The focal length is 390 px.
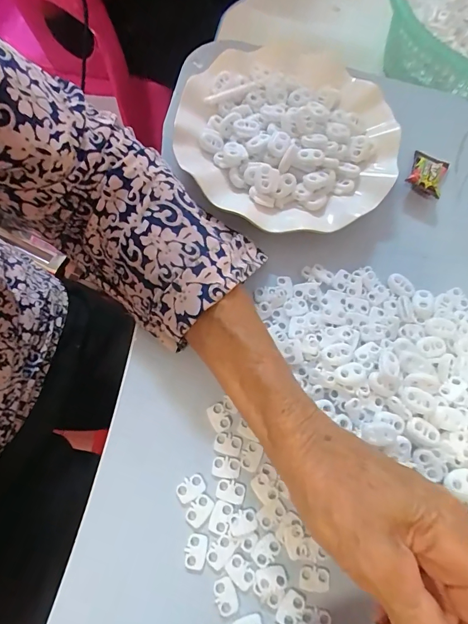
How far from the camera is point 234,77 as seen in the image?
0.330m

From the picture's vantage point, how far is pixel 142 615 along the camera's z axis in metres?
0.221

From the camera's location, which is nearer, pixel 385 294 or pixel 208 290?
pixel 208 290

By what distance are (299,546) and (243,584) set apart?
4.0 cm

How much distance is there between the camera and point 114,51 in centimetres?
65.9

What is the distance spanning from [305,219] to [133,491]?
0.228 m

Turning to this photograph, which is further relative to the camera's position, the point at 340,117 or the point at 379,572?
the point at 340,117

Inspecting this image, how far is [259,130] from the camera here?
314 millimetres

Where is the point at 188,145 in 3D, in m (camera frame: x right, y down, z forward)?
(-0.037, -0.135, 0.307)

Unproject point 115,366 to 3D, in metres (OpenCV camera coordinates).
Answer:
(-0.143, 0.065, 0.463)

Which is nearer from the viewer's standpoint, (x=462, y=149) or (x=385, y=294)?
(x=385, y=294)

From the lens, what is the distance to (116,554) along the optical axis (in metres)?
0.230

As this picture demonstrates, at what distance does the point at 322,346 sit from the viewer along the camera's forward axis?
28.2cm

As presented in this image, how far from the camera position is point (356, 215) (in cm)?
30.7

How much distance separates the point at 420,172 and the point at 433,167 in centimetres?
1.8

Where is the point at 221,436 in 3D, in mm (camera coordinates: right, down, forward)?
(-9, 82, 258)

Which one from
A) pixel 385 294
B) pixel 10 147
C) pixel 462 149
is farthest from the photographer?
pixel 462 149

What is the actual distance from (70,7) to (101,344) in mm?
530

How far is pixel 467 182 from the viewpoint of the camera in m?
0.362

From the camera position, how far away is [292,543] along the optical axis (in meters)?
0.242

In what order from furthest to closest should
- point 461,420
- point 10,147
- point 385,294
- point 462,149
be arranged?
point 462,149 > point 385,294 > point 461,420 > point 10,147

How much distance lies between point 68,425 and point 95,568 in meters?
0.269

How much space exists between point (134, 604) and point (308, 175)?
31.2cm
